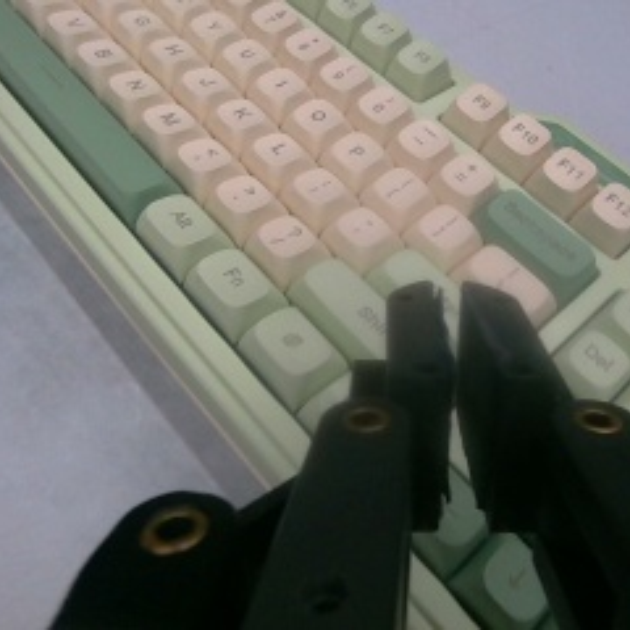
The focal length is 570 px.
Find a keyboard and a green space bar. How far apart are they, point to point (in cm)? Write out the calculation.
Keyboard: at (263, 156), depth ≈ 16.8 cm
Green space bar: at (93, 140), depth ≈ 16.2 cm
Offset across the image ≈ 4.8 cm
Depth offset = 16.8 - 16.2 = 0.6 cm
Total distance = √(offset across the image² + depth offset²) = √(4.8² + 0.6²) = 4.8 cm
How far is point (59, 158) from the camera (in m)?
0.165
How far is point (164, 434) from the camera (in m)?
0.147
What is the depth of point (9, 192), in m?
0.180
